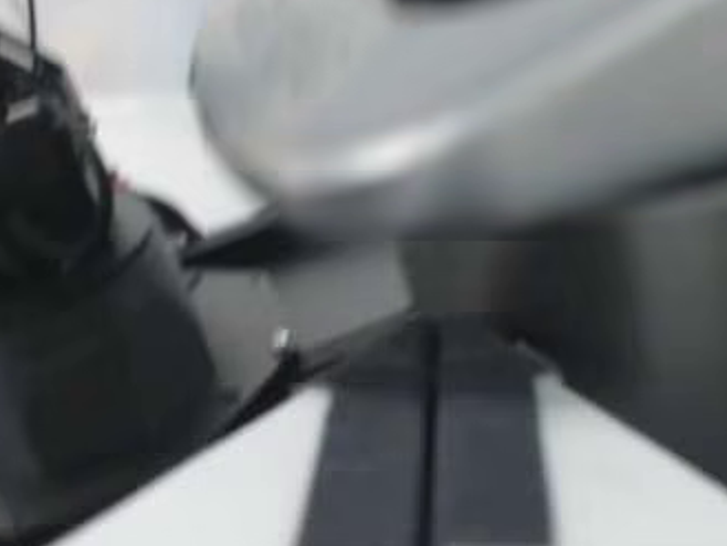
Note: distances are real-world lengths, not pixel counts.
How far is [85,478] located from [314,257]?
21.7 centimetres

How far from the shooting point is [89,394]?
24.54 inches

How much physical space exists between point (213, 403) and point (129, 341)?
5.0 centimetres

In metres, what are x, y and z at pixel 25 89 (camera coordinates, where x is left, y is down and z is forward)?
(0.138, -0.075, 0.589)

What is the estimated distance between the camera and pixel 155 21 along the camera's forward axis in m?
0.921

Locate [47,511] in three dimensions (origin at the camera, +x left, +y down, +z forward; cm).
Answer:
(13.7, 10.4, 61.2)

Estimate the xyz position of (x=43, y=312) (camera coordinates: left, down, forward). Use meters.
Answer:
(0.137, 0.017, 0.611)

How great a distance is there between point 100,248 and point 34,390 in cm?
6.9

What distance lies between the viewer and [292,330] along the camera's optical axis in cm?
72.0

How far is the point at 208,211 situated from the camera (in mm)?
862

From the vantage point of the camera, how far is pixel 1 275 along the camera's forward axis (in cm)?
62.0

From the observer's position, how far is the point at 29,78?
0.589 metres

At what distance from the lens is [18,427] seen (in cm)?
62.6

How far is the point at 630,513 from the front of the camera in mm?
78

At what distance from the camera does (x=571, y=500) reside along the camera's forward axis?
0.080m
